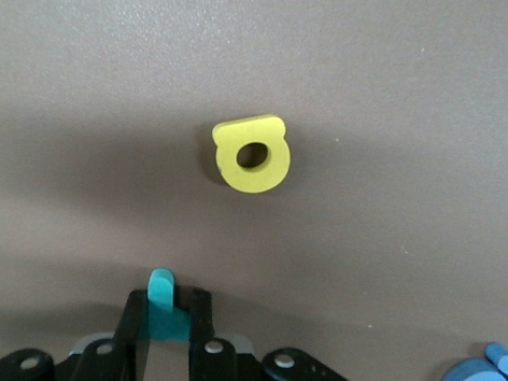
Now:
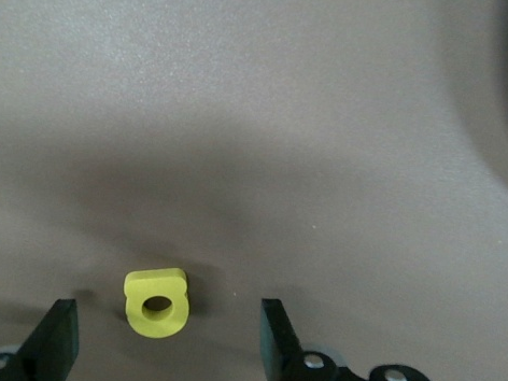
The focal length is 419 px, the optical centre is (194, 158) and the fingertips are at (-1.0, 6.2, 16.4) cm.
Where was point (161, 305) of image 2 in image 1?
[258, 159]
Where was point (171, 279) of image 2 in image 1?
[266, 121]
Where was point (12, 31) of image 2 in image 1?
out of view
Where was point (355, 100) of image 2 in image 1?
out of view
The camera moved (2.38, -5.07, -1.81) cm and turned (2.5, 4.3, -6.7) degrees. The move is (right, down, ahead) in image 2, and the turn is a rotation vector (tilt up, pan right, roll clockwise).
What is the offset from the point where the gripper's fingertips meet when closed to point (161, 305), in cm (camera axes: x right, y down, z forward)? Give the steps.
Same point in image 1: (258, 159)
Lens distortion: small
Corrected for the turn = (258, 159) rotated by (-2.5, -4.3, 6.7) degrees = (225, 183)
Disparity in y = 183 - 305 = -122 px
Pixels from centre = 183 - 158 = 25 px
Depth = (focal length * move down - pixels from centre * move ahead) / disparity = (419 * (-5.07) - 25 * (-1.81)) / (-122) = (-2124.33 - (-45.25)) / (-122) = -2079.08 / (-122) = 17.0 cm
Right of the camera = (x - centre x) * depth / focal length = (161 - 194) * 17.0 / 419 = -1.3 cm
Down from the camera = (y - centre y) * depth / focal length = (305 - 158) * 17.0 / 419 = 6.0 cm
From the fingertips = (right, down, depth) - fingertips = (-1.3, 6.0, 17.0) - (-1.0, 6.2, 16.4) = (-0.3, -0.2, 0.6) cm
Between the fingers? maybe
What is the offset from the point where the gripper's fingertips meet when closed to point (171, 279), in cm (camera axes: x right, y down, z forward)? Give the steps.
Same point in image 1: (266, 121)
Lens distortion: small
Corrected for the turn = (266, 121) rotated by (-2.5, -4.3, 6.7) degrees = (237, 146)
Disparity in y = 146 - 279 = -133 px
Pixels from centre = 146 - 158 = -12 px
Depth = (focal length * move down - pixels from centre * move ahead) / disparity = (419 * (-5.07) - (-12) * (-1.81)) / (-133) = (-2124.33 - 21.72) / (-133) = -2146.05 / (-133) = 16.1 cm
Right of the camera = (x - centre x) * depth / focal length = (171 - 194) * 16.1 / 419 = -0.9 cm
Down from the camera = (y - centre y) * depth / focal length = (279 - 158) * 16.1 / 419 = 4.6 cm
From the fingertips = (right, down, depth) - fingertips = (-0.9, 4.6, 16.1) - (-1.0, 6.2, 16.4) = (0.1, -1.6, -0.3) cm
Between the fingers? maybe
